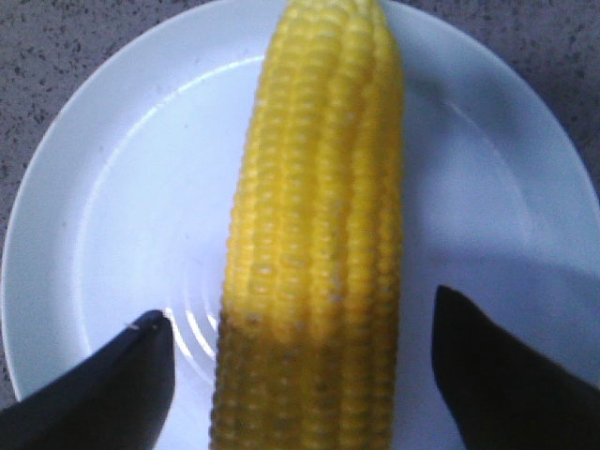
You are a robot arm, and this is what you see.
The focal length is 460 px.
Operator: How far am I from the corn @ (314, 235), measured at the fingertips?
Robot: 2.8 cm
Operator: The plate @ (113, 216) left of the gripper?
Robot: yep
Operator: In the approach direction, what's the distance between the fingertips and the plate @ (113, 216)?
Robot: 5.9 cm
